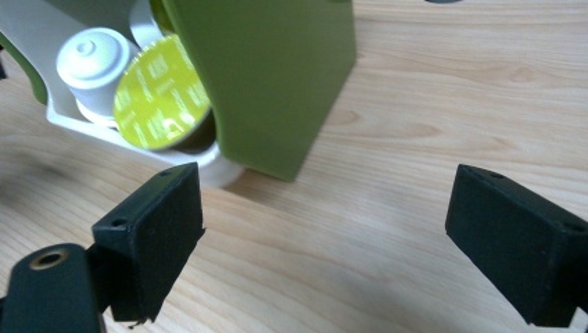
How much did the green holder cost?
The photo can't show its price.
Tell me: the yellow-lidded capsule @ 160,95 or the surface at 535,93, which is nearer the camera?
the yellow-lidded capsule @ 160,95
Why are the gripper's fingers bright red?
They're black, not red.
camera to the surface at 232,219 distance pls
17.6 cm
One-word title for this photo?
Capsules
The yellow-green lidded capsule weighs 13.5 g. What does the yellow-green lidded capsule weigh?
13.5 g
